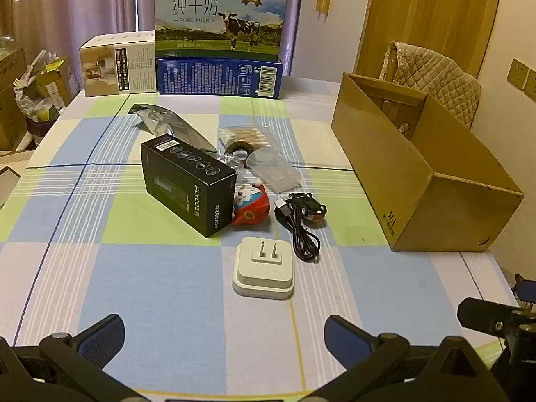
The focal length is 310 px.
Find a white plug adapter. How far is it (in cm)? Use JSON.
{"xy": [262, 268], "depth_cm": 31.1}
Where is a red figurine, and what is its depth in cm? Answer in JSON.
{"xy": [252, 207], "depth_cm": 35.9}
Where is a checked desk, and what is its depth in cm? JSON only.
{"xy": [159, 279], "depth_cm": 33.0}
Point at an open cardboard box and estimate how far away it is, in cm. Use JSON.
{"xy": [422, 176], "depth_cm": 29.5}
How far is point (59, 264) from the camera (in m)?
0.332
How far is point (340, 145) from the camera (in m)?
0.542
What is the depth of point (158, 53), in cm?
56.5
